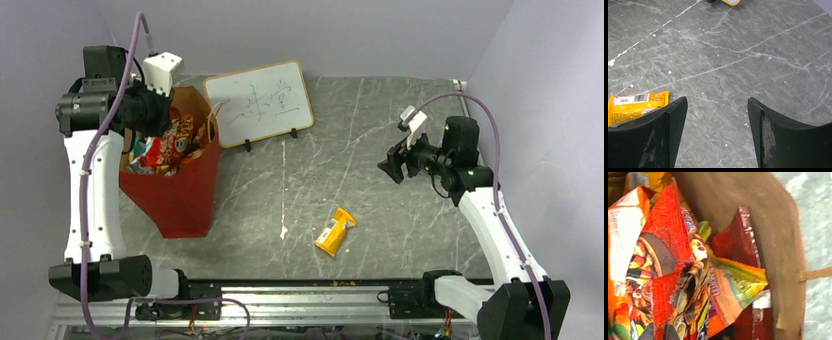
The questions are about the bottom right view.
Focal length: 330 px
1. How far is the snacks at pixel column 661, row 256 from me, looking through this camera?
[a] 376 mm [b] 104 mm [c] 160 mm [d] 245 mm
[c] 160 mm
2. How far from the camera would you say the spot at pixel column 728, row 184 is?
[a] 256 mm [b] 64 mm [c] 512 mm [d] 128 mm
[a] 256 mm
3. Please tell me whether the spot at pixel column 830, row 302 or the spot at pixel column 616, row 333 is farther from the camera.
[a] the spot at pixel column 830, row 302 [b] the spot at pixel column 616, row 333
[a] the spot at pixel column 830, row 302
4. What's the camera depth reading for the spot at pixel column 744, row 211?
[a] 516 mm [b] 254 mm
[b] 254 mm
5. Pick the nearer of the spot at pixel column 760, row 280 and the spot at pixel column 696, row 249.
[a] the spot at pixel column 696, row 249 [b] the spot at pixel column 760, row 280
[a] the spot at pixel column 696, row 249
